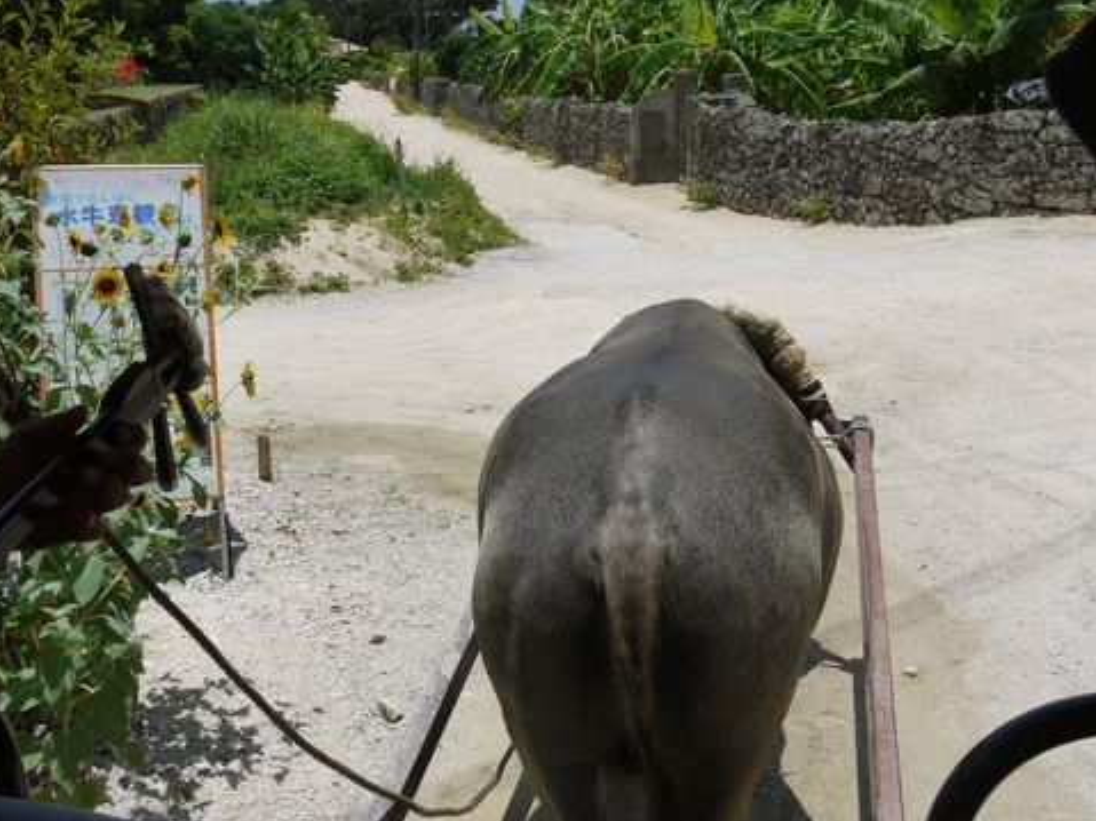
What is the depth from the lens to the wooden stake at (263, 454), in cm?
700.6
